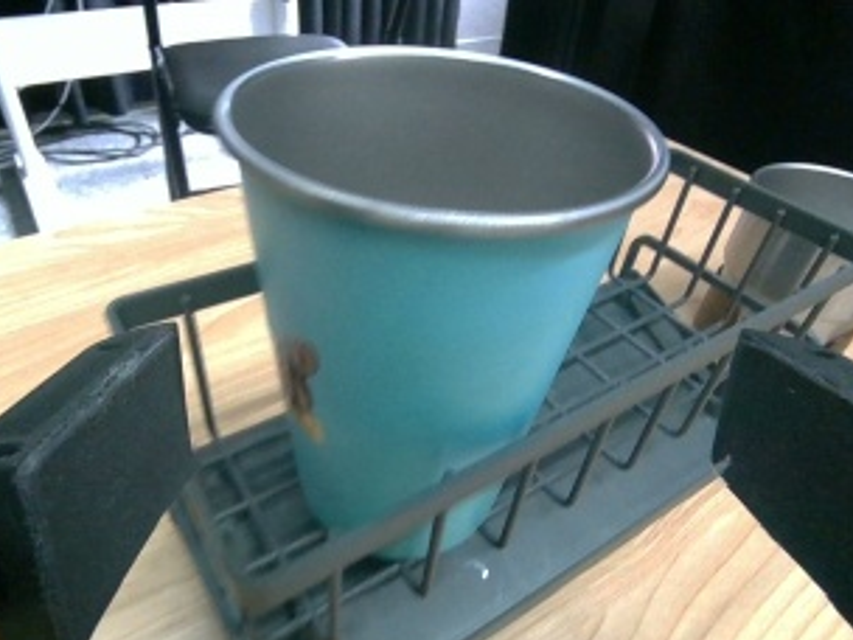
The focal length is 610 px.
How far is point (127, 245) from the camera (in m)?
0.358
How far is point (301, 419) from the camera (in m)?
0.140
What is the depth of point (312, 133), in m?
0.144
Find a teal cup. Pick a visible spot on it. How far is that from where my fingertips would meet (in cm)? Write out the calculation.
Where the fingertips would meet: at (451, 372), depth ≈ 11.2 cm
Teal cup: at (450, 172), depth ≈ 15.9 cm
Ahead = object depth − fingertip depth = 15.9 − 11.2 = 4.7 cm
Right of the fingertips ≈ 0.4 cm
Down from the fingertips ≈ -4.9 cm
Straight-line distance = √(ahead² + right² + down²) = √(4.7² + 0.4² + (-4.9)²) = 6.8 cm
